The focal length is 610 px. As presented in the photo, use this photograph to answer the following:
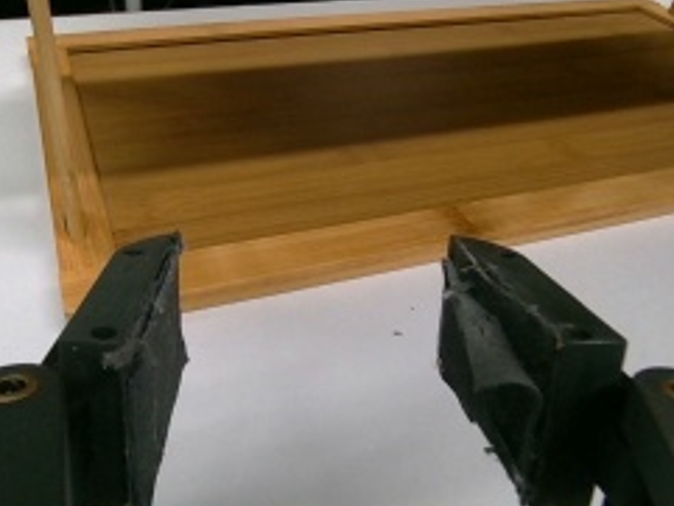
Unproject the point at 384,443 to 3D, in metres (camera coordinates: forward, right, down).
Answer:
(0.180, 0.013, 0.055)

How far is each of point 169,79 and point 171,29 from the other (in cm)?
6.4

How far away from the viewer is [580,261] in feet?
0.843

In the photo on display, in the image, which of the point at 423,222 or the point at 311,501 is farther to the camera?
the point at 423,222

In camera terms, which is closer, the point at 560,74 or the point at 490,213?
the point at 490,213

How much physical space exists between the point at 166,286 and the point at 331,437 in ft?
0.340

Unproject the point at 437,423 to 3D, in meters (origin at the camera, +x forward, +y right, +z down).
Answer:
(0.188, 0.030, 0.051)

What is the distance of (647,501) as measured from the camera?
0.070m

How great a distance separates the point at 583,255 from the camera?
10.25 inches

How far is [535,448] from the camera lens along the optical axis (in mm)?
80

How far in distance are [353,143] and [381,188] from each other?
3.7 centimetres

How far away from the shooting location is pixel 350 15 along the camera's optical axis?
1.365ft

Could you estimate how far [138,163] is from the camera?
0.259m

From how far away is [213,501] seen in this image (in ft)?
0.516

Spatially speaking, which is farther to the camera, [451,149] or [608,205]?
[451,149]

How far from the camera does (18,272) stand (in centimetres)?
20.7

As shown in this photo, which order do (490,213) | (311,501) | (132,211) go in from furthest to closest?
(490,213), (132,211), (311,501)

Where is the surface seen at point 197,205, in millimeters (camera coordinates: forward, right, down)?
(243, -57, -19)

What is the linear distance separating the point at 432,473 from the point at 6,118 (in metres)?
0.254

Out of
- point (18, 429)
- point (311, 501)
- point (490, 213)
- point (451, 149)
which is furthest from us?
point (451, 149)

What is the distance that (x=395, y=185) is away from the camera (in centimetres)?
27.3

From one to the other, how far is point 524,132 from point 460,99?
0.042m

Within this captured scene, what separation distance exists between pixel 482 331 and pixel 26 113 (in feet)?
0.907
